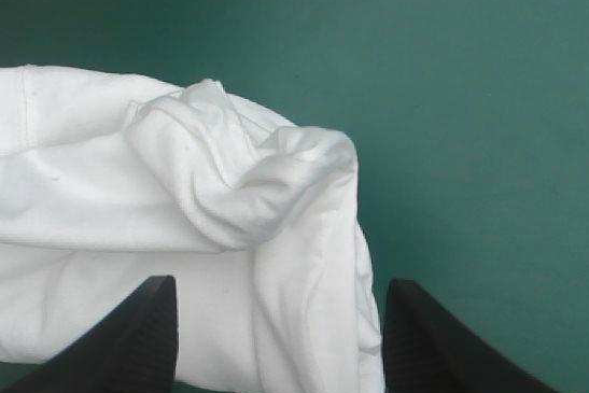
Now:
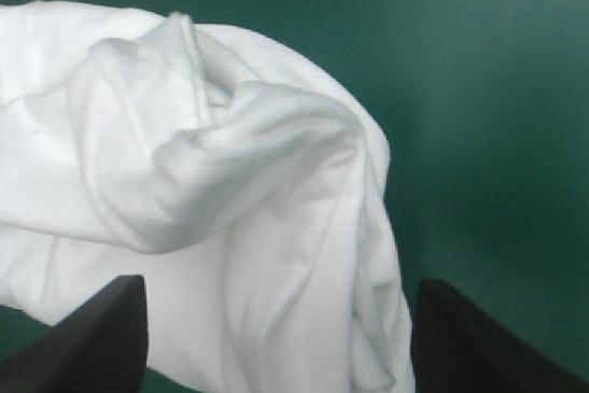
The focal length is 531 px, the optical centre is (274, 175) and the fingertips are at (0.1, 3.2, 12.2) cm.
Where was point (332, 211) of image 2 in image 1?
[337, 219]
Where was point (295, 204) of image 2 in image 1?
[309, 216]
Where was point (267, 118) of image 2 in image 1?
[329, 144]
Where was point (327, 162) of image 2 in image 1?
[334, 183]
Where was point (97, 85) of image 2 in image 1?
[176, 129]
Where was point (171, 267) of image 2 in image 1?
[197, 277]
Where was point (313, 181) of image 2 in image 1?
[323, 198]
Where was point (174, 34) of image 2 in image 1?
[219, 94]
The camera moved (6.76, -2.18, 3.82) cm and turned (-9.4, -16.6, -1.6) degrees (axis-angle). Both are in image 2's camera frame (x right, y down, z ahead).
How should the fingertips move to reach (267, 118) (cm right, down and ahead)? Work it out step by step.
Same point in image 1: (329, 144)
Lens distortion: small
Without the rotation = (329, 144) rotated by (9.4, 16.6, 1.6) degrees = (500, 52)
Parallax in x = 500 - 267 = 233 px
Pixels from centre = 500 - 274 = 226 px
Depth = (focal length · move right - pixels from centre · move ahead) / parallax = (531 · 6.76 - 226 · 3.82) / 233 = (3589.56 - 863.32) / 233 = 2726.24 / 233 = 11.7 cm
Right of the camera = (x - centre x) · depth / focal length = (267 - 274) · 11.7 / 531 = -0.2 cm
Down from the camera = (y - centre y) · depth / focal length = (118 - 175) · 11.7 / 531 = -1.3 cm
From the fingertips = (right, down, depth) - fingertips = (-0.2, -1.3, 11.7) - (0.1, 3.2, 12.2) = (-0.3, -4.5, -0.5) cm
Would closing now pinch that exact spot? no
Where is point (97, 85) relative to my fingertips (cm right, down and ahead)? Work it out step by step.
Same point in image 1: (176, 129)
Lens distortion: small
Without the rotation = (176, 129) rotated by (9.4, 16.6, 1.6) degrees = (334, 39)
Parallax in x = 334 - 97 = 237 px
Pixels from centre = 334 - 274 = 60 px
Depth = (focal length · move right - pixels from centre · move ahead) / parallax = (531 · 6.76 - 60 · 3.82) / 237 = (3589.56 - 229.2) / 237 = 3360.36 / 237 = 14.2 cm
Right of the camera = (x - centre x) · depth / focal length = (97 - 274) · 14.2 / 531 = -4.7 cm
Down from the camera = (y - centre y) · depth / focal length = (85 - 175) · 14.2 / 531 = -2.4 cm
From the fingertips = (right, down, depth) - fingertips = (-4.7, -2.4, 14.2) - (0.1, 3.2, 12.2) = (-4.8, -5.6, 2.0) cm
Would closing now pinch that exact spot? no
